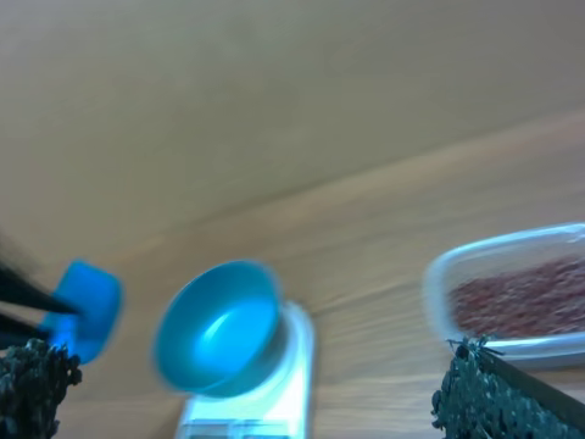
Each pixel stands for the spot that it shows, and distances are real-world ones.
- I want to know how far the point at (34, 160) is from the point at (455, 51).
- 77.3 centimetres
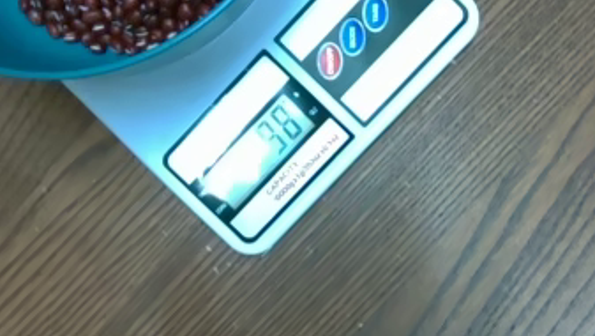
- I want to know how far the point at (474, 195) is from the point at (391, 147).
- 4.4 centimetres
